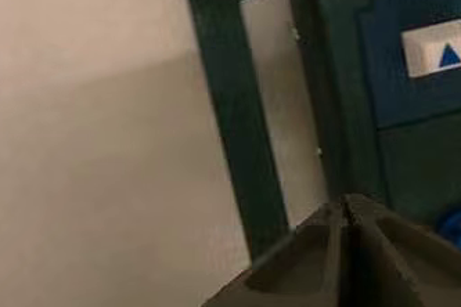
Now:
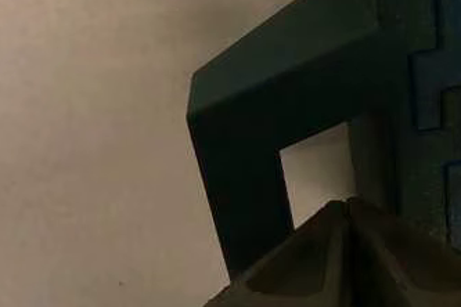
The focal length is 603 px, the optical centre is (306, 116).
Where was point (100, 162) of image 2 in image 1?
[110, 114]
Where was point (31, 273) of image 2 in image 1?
[47, 224]
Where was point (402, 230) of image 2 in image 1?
on the gripper
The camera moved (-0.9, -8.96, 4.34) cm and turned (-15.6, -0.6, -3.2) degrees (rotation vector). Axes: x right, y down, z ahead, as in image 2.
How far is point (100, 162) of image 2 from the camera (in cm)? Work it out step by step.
Match in image 1: (110, 114)
Lens distortion: small
Without the rotation = (110, 114) rotated by (15.6, 0.6, 3.2) degrees = (114, -66)
Shift in y = -66 - 162 = -228 px
Pixels from centre = -66 - 116 = -182 px
Depth = (focal length * move down - pixels from centre * move ahead) / shift = (603 * (-8.96) - (-182) * 4.34) / (-228) = (-5402.88 - (-789.88)) / (-228) = -4613 / (-228) = 20.2 cm
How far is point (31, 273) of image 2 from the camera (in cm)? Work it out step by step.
Match in image 1: (47, 224)
Lens distortion: small
Without the rotation = (47, 224) rotated by (15.6, 0.6, 3.2) degrees = (56, 44)
Shift in y = 44 - 273 = -229 px
Pixels from centre = 44 - 116 = -72 px
Depth = (focal length * move down - pixels from centre * move ahead) / shift = (603 * (-8.96) - (-72) * 4.34) / (-229) = (-5402.88 - (-312.48)) / (-229) = -5090.4 / (-229) = 22.2 cm
